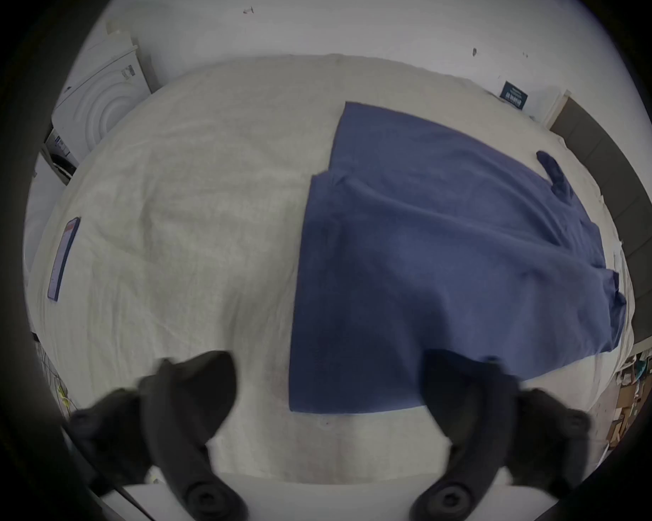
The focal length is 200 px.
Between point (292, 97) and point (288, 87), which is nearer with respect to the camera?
point (292, 97)

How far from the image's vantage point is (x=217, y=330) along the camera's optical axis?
12.5 cm

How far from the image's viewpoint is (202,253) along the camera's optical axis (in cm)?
14.8

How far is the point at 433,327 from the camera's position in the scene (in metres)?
0.123

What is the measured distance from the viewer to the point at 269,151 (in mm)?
194

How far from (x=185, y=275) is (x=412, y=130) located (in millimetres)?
309

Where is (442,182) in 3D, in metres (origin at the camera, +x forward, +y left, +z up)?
(0.181, -0.124, 0.083)

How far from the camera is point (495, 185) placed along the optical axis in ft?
0.589

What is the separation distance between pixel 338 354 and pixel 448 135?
1.002 feet

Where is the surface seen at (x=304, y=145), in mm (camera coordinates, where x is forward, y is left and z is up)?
(197, 24, 126)

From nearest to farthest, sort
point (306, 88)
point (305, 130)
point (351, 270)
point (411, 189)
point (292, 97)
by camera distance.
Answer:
1. point (351, 270)
2. point (411, 189)
3. point (305, 130)
4. point (292, 97)
5. point (306, 88)

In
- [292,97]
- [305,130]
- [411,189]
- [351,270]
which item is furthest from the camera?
[292,97]

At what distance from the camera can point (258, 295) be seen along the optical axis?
0.137 m

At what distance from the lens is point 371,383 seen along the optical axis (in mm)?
109

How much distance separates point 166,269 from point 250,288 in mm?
88

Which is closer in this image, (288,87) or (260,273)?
(260,273)

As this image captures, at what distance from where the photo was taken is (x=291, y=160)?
18.8cm

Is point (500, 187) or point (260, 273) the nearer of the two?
point (260, 273)

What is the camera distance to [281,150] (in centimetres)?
19.4

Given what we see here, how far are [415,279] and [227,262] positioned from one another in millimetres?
142

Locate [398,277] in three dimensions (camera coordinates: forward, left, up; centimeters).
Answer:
(13.6, -5.1, -1.2)

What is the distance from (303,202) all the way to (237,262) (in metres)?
0.075

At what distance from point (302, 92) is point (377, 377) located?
0.398 meters
